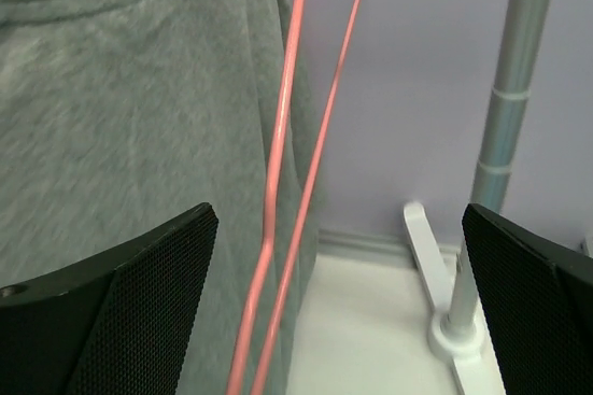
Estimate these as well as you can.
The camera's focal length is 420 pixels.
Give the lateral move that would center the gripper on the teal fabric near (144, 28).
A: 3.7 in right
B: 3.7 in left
B
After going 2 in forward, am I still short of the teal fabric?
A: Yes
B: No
A
